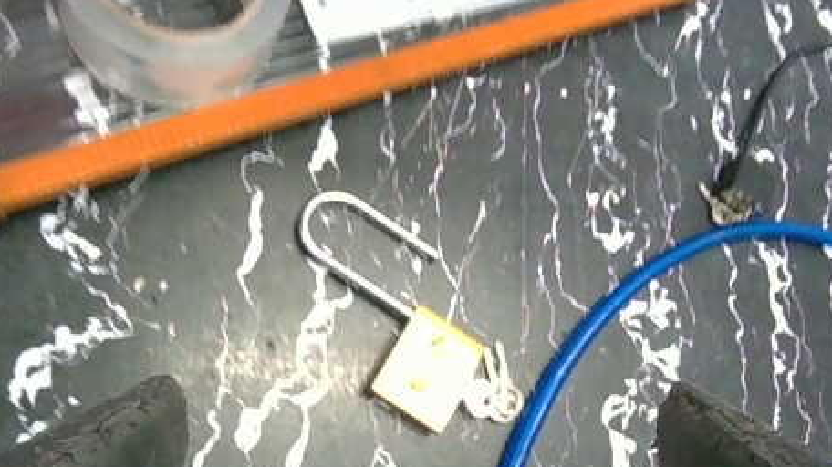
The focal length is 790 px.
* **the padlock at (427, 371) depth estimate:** 43.1cm
